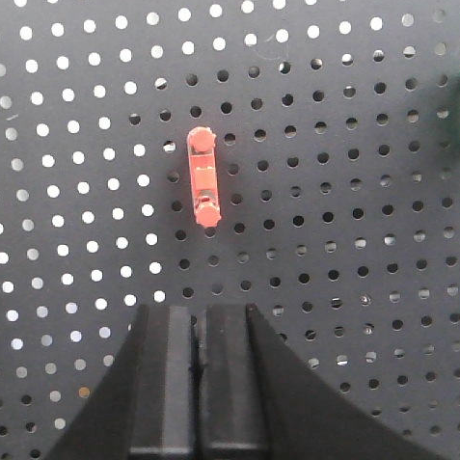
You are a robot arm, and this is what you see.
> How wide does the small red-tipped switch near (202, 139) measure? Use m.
About 0.012 meters, judging by the image.
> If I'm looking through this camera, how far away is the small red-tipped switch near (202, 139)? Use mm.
Estimated at 223 millimeters.
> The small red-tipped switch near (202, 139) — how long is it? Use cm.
I'd say 4.7 centimeters.
